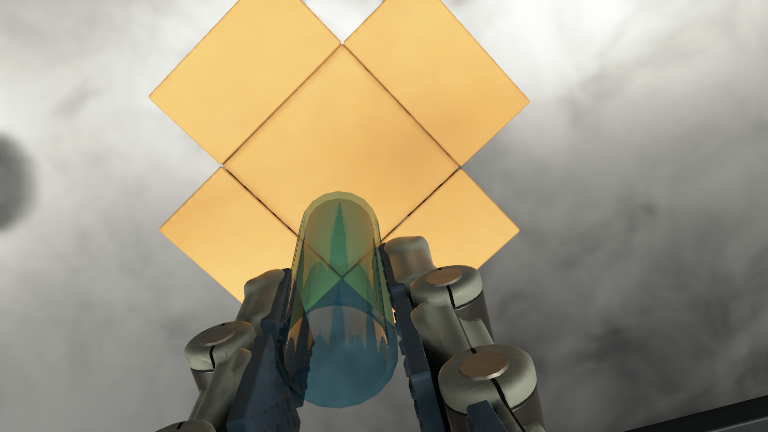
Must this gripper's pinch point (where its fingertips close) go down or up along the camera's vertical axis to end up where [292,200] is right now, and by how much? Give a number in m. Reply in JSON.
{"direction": "up", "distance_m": 0.036}

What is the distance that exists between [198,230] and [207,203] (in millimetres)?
16

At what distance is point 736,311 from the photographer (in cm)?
39.5

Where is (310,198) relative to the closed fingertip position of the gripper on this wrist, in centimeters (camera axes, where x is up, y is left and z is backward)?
(3.7, 3.0, -19.1)

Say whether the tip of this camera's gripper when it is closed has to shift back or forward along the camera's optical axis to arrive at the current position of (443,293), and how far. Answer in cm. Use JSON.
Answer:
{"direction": "back", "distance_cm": 2.7}

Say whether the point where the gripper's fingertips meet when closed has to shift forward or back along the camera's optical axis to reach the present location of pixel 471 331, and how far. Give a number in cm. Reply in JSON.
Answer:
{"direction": "back", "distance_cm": 3.1}

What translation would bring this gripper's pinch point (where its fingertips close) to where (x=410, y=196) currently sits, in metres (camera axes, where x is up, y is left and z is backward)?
(0.038, -0.024, -0.194)

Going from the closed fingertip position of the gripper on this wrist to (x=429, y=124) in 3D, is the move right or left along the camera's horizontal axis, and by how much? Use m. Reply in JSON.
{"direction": "right", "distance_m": 0.033}

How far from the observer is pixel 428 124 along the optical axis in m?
0.349

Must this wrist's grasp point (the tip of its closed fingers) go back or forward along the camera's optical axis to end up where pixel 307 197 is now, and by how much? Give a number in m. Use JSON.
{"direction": "forward", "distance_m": 0.191}

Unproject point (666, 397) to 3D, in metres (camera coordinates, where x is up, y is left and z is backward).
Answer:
(-0.112, -0.174, -0.409)

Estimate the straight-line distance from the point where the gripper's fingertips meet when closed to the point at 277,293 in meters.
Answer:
0.019

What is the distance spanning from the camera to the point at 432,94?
345 millimetres

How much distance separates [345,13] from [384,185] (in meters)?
0.091

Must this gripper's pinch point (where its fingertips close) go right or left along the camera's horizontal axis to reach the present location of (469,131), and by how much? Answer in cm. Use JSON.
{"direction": "right", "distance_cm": 5.5}

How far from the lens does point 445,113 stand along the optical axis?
13.71 inches

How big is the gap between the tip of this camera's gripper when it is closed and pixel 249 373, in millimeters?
41

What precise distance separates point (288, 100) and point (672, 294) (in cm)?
24.7

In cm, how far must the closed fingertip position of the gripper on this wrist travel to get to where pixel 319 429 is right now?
25.7

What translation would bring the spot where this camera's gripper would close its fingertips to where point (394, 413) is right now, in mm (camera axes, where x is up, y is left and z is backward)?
(-91, -16, -234)
